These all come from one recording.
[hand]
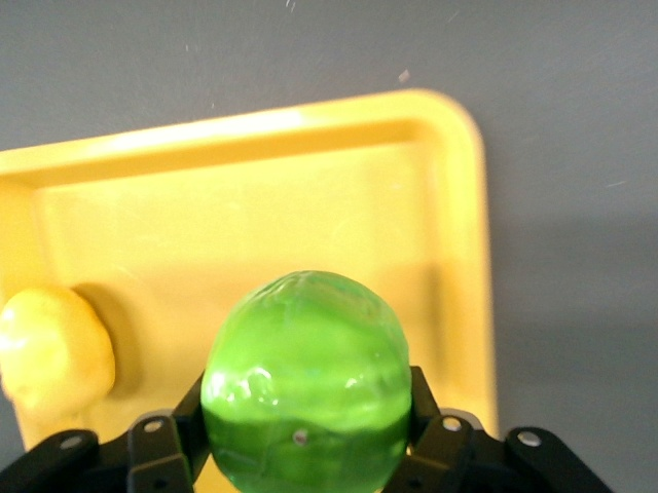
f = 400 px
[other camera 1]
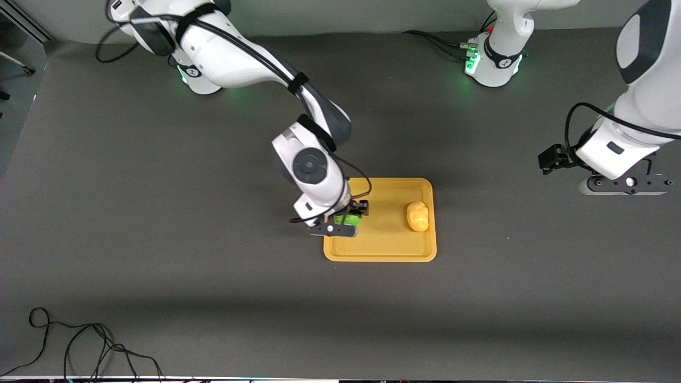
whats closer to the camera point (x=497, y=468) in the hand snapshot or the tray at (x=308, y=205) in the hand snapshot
Point (x=497, y=468) in the hand snapshot

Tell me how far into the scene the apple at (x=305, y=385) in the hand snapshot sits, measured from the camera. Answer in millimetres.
112 mm

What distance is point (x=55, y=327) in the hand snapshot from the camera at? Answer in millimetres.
240 mm

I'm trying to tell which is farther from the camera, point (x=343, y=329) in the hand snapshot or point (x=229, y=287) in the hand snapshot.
Point (x=229, y=287) in the hand snapshot

